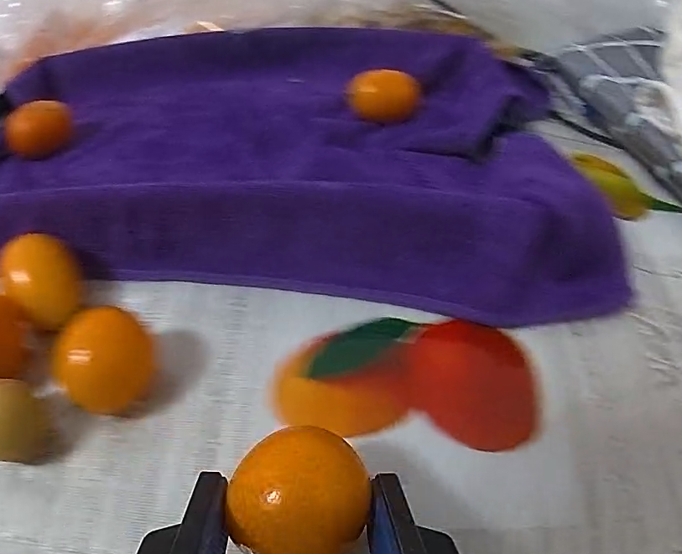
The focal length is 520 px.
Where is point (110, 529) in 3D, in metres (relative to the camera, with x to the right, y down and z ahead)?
(-0.063, 0.068, 0.119)

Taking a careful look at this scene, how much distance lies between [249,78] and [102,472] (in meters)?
0.275

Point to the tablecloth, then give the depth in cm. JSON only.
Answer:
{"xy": [666, 474], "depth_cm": 12.9}

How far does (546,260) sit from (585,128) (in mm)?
179

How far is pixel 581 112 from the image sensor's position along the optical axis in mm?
309

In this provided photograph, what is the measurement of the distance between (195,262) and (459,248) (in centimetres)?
9.4

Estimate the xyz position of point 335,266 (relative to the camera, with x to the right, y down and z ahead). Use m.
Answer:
(-0.002, -0.004, 0.178)

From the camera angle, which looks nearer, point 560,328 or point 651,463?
point 651,463

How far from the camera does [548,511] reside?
0.123 m

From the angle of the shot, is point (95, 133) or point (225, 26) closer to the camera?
point (95, 133)

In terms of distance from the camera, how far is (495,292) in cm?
16.9

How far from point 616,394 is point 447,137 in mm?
146

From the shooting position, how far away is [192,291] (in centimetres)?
18.7

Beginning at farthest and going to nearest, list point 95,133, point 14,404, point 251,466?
point 95,133, point 14,404, point 251,466

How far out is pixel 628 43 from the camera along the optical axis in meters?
0.307

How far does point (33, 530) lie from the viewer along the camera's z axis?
0.380 feet

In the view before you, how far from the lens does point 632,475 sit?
13.0 cm

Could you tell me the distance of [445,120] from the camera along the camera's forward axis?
26.0cm
